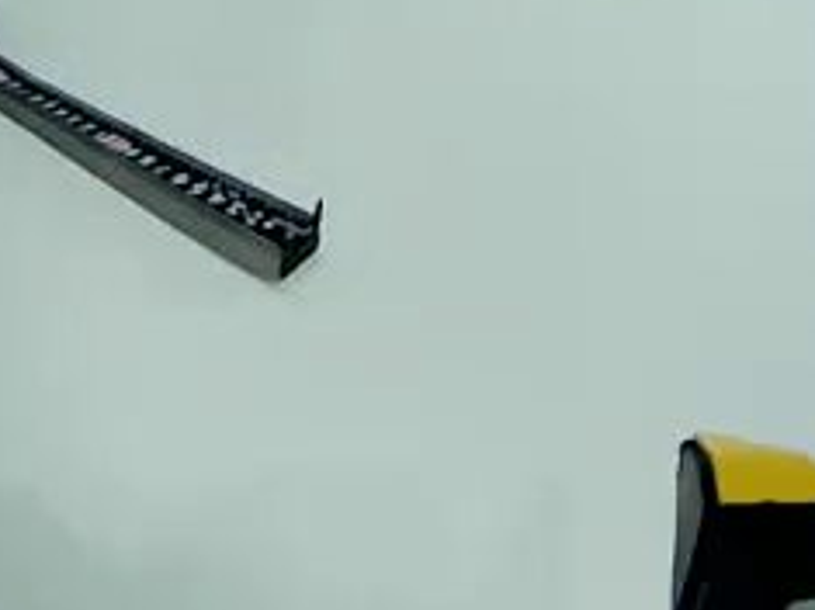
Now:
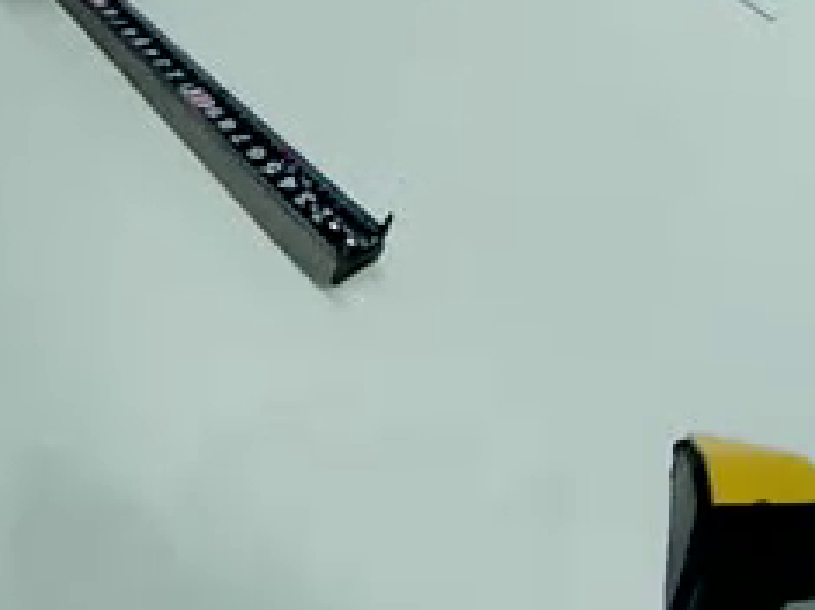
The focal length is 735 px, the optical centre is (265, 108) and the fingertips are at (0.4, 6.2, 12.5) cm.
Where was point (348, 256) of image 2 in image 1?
[289, 249]
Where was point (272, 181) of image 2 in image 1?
[202, 200]
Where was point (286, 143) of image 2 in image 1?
[206, 165]
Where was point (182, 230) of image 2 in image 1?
[124, 260]
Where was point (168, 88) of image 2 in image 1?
[83, 140]
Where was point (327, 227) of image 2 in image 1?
[263, 227]
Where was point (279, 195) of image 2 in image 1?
[211, 211]
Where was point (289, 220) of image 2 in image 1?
[226, 231]
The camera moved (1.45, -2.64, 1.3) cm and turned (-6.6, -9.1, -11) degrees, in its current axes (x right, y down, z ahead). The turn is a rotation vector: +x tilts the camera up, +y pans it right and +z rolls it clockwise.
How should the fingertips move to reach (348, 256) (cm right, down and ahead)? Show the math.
In image 1: (289, 249)
Lens distortion: small
With the camera's turn undone = (289, 249) rotated by (6.6, 9.1, 11) degrees = (386, 178)
Parallax in y = 178 - 256 = -78 px
Pixels from centre = 178 - 108 = 70 px
Depth = (focal length * move down - pixels from centre * move ahead) / parallax = (735 * (-2.64) - 70 * 1.3) / (-78) = (-1940.4 - 91) / (-78) = -2031.4 / (-78) = 26.0 cm
Right of the camera = (x - centre x) * depth / focal length = (348 - 265) * 26.0 / 735 = 2.9 cm
Down from the camera = (y - centre y) * depth / focal length = (256 - 108) * 26.0 / 735 = 5.2 cm
From the fingertips = (right, down, depth) - fingertips = (2.9, 5.2, 26.0) - (0.4, 6.2, 12.5) = (2.5, -1.0, 13.5) cm
Between the fingers? no
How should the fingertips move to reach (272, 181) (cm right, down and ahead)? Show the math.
In image 1: (202, 200)
Lens distortion: small
With the camera's turn undone = (202, 200) rotated by (6.6, 9.1, 11) degrees = (310, 113)
Parallax in y = 113 - 181 = -68 px
Pixels from centre = 113 - 108 = 5 px
Depth = (focal length * move down - pixels from centre * move ahead) / parallax = (735 * (-2.64) - 5 * 1.3) / (-68) = (-1940.4 - 6.5) / (-68) = -1946.9 / (-68) = 28.6 cm
Right of the camera = (x - centre x) * depth / focal length = (272 - 265) * 28.6 / 735 = 0.3 cm
Down from the camera = (y - centre y) * depth / focal length = (181 - 108) * 28.6 / 735 = 2.8 cm
From the fingertips = (right, down, depth) - fingertips = (0.3, 2.8, 28.6) - (0.4, 6.2, 12.5) = (-0.1, -3.4, 16.1) cm
Between the fingers? no
